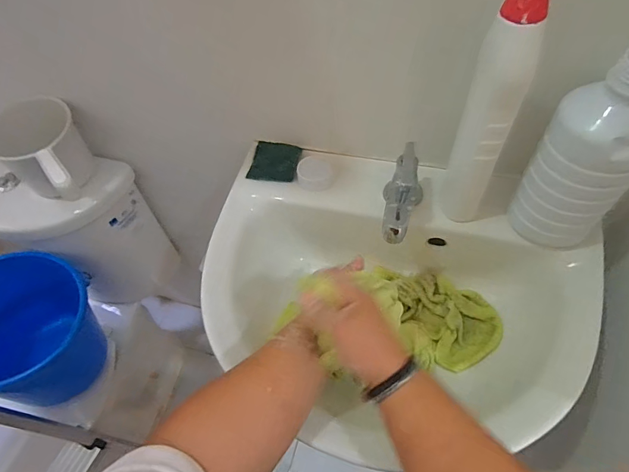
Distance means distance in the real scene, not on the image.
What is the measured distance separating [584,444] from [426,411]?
1.128 ft

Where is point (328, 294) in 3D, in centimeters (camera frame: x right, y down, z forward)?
(1.1, 5.0, 32.5)

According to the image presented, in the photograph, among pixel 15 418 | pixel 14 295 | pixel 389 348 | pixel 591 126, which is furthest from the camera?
pixel 14 295

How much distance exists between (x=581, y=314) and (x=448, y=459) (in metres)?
0.250

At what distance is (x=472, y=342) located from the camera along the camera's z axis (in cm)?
51.0

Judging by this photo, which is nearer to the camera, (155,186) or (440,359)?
(440,359)

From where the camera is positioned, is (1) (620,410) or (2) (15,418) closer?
(1) (620,410)

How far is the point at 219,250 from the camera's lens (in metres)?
0.505

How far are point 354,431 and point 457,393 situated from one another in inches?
5.86

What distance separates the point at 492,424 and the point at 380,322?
0.185 metres

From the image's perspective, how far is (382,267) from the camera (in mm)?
583

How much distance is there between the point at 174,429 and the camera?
0.995 ft

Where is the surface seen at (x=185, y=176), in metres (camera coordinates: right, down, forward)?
(-0.315, -0.144, 0.932)

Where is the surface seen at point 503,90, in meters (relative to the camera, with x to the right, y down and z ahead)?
(0.175, -0.134, 0.368)

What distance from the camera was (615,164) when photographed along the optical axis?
353 millimetres

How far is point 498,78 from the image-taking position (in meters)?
0.366

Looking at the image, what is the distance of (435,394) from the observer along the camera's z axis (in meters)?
0.301

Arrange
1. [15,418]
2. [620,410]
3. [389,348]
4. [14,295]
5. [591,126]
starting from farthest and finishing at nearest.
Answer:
1. [14,295]
2. [15,418]
3. [620,410]
4. [591,126]
5. [389,348]

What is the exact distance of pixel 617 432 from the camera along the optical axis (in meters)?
0.451

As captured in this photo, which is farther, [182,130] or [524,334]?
[182,130]

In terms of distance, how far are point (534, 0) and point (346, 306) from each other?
10.91 inches

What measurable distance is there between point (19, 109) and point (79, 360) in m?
0.498

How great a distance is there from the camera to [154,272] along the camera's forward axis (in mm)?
978
